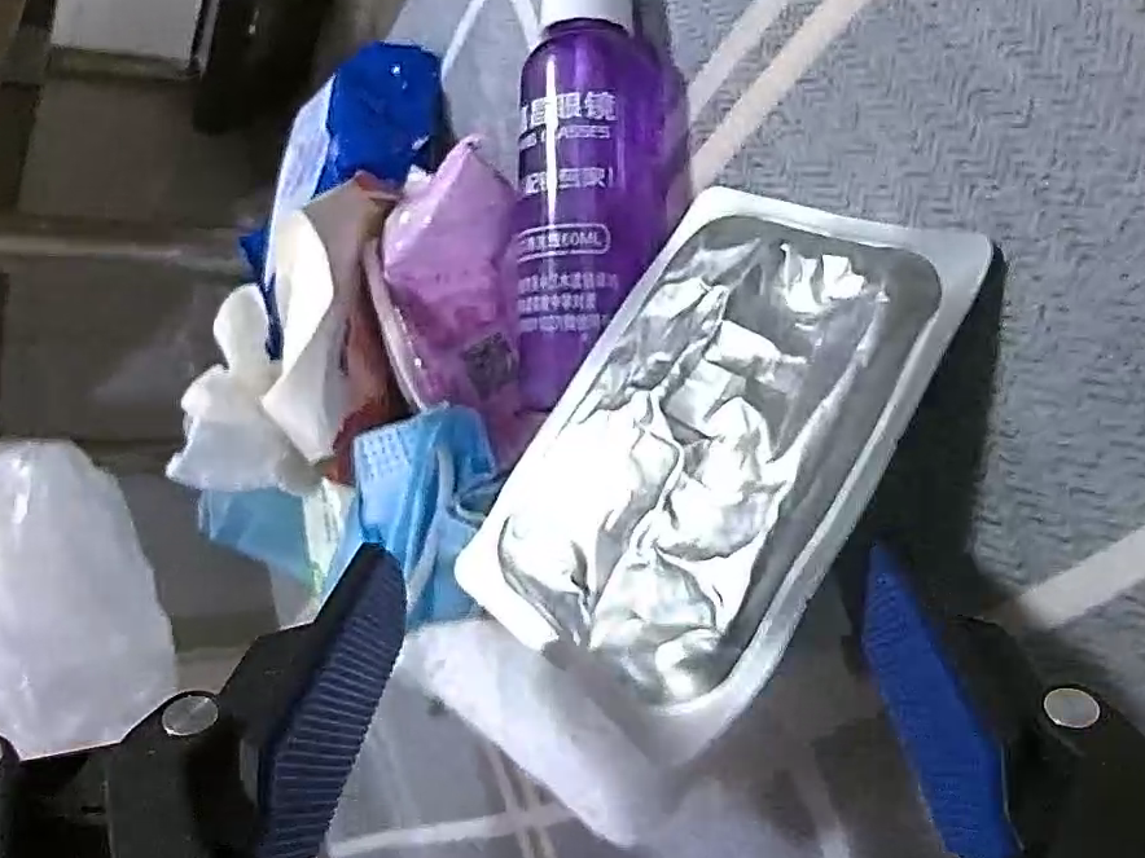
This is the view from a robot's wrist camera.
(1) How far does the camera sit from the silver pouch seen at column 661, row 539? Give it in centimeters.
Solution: 12.2cm
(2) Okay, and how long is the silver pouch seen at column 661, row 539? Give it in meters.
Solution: 0.092m
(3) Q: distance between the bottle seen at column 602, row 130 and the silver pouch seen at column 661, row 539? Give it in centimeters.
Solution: 9.0cm
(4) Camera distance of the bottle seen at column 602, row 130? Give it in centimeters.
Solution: 16.7cm
